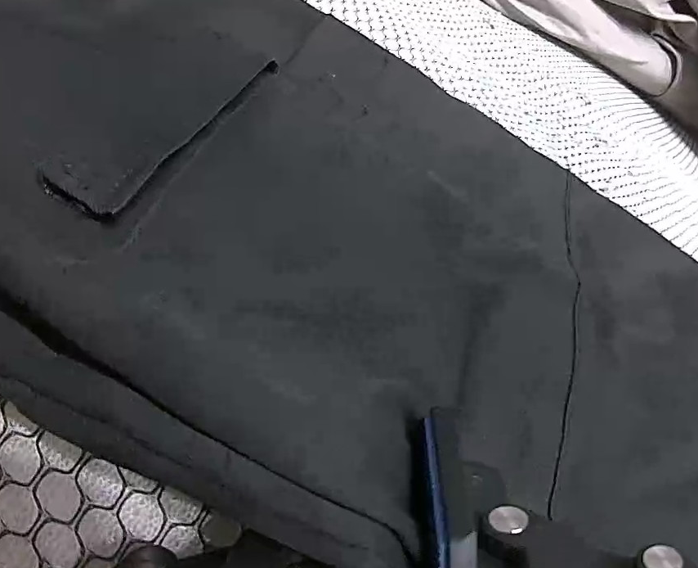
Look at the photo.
(1) Depth reading at the point at [123, 60]?
Solution: 15.1 cm
(2) I'd like the distance from the camera to the point at [452, 362].
Solution: 14.5 cm
(3) How far is the point at [540, 326] from where the picture was taken?
Solution: 17.5 cm
(4) I'm checking: the point at [498, 188] further than 12 cm from the camera? Reply YES or NO.
Solution: YES
